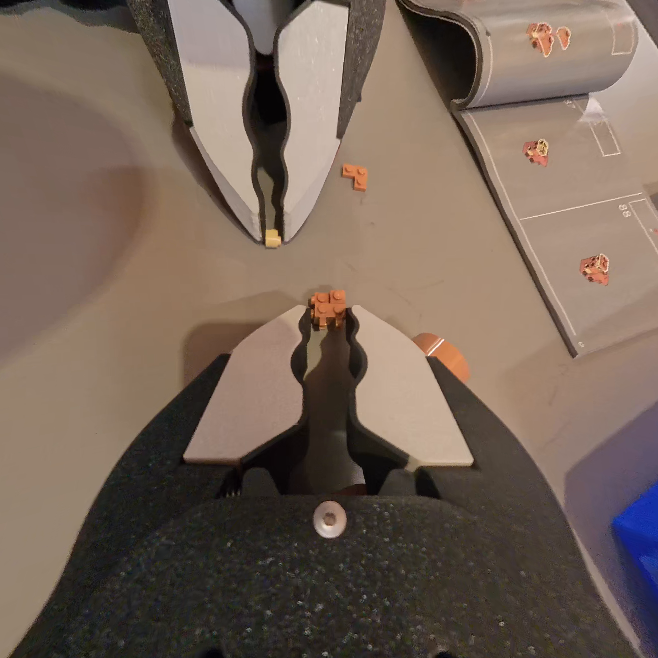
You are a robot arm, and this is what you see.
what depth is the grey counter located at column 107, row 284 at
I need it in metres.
0.141 m or so.
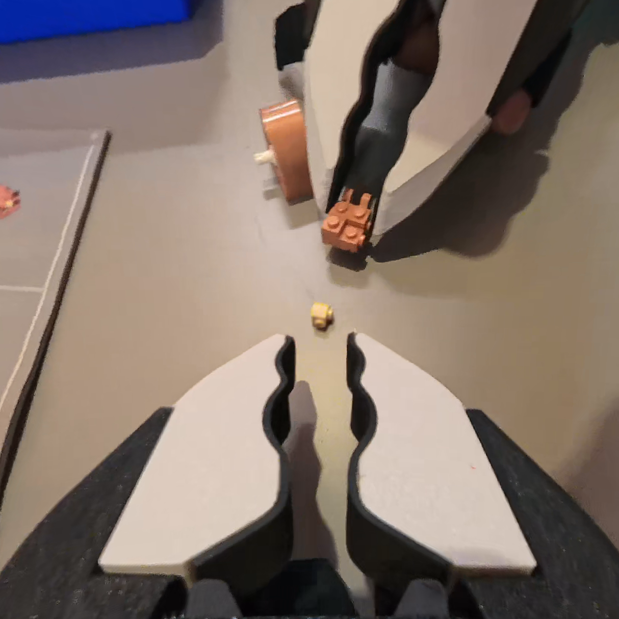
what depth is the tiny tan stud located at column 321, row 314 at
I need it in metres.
0.171 m or so.
